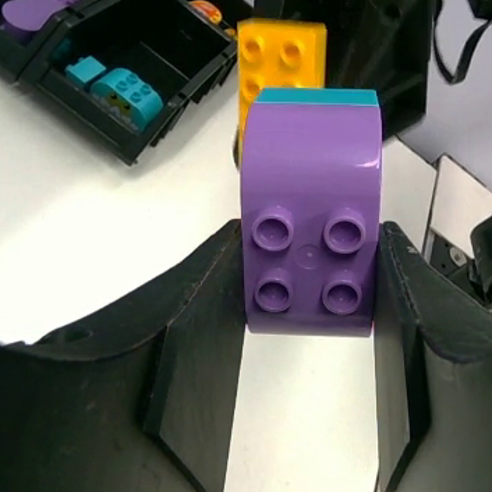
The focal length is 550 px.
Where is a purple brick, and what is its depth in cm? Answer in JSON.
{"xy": [311, 156], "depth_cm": 12.1}
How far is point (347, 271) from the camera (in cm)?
12.6
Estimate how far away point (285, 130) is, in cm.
12.4
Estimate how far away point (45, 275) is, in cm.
40.6
